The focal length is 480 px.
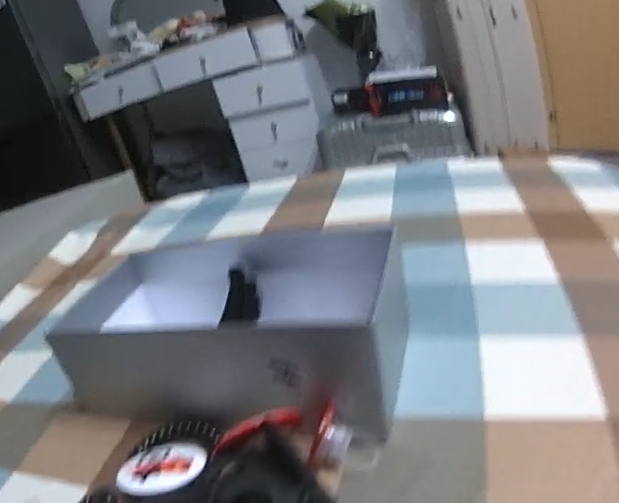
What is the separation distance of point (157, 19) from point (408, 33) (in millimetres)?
1101

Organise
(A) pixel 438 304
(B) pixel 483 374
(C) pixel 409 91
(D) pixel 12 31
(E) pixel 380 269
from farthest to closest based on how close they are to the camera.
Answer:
1. (D) pixel 12 31
2. (C) pixel 409 91
3. (A) pixel 438 304
4. (E) pixel 380 269
5. (B) pixel 483 374

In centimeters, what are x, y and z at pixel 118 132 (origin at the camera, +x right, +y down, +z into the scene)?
(-81.2, -56.8, 200.2)

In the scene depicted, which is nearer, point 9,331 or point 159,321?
point 159,321

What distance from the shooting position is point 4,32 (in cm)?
166.8

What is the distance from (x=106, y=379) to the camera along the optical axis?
0.775 ft

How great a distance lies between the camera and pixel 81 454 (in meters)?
0.229

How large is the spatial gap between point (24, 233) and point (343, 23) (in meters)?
1.556

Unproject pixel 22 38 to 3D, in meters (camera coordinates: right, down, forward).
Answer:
(-1.126, -1.012, 1.674)

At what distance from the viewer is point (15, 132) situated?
1932mm

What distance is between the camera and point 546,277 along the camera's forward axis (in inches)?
12.06

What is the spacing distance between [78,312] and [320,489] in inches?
7.04

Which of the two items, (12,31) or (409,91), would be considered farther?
(12,31)

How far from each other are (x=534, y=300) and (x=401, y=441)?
0.468ft

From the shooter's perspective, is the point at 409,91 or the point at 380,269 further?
the point at 409,91

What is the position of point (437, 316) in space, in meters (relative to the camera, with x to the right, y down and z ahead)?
(0.079, 0.036, 0.288)

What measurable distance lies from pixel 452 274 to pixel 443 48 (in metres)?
1.746

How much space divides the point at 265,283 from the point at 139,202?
1.749 feet

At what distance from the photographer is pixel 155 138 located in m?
2.147

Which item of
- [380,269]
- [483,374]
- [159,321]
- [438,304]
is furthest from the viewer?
[159,321]

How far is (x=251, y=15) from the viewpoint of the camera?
1654 mm

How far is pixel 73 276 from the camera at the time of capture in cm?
49.9

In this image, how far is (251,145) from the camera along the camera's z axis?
1836mm
